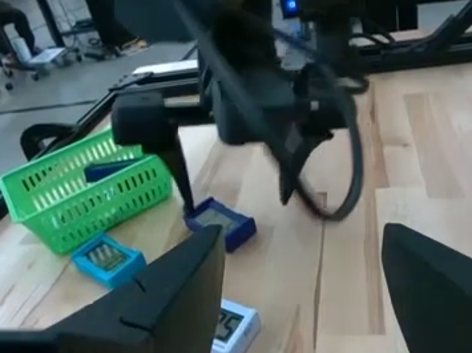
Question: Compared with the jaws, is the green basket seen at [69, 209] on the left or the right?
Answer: Left.

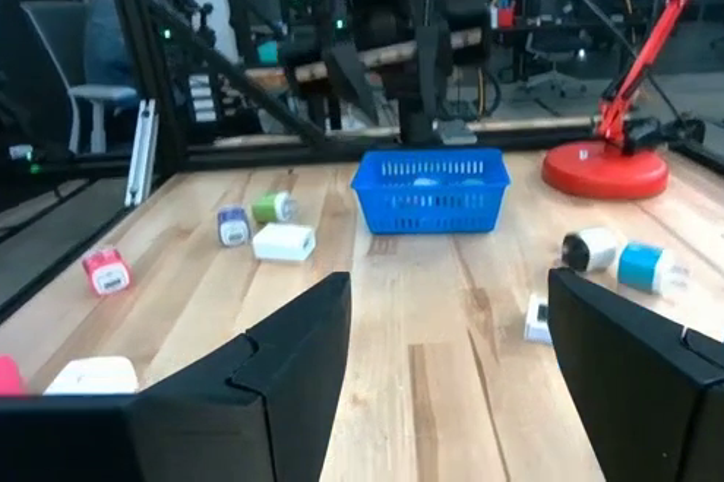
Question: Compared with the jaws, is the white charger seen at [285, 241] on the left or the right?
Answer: Left.

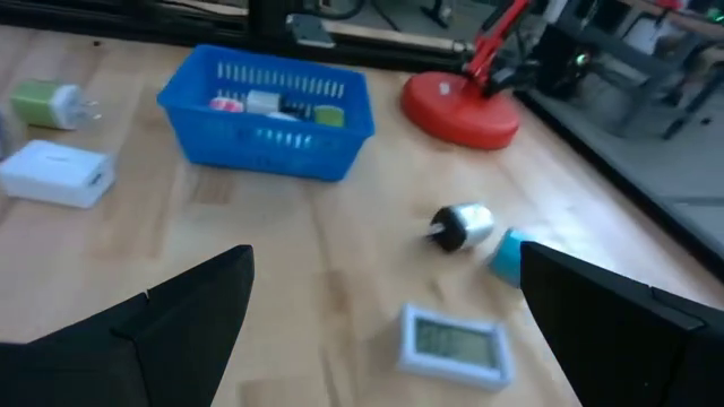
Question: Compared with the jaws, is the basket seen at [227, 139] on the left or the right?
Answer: Left.

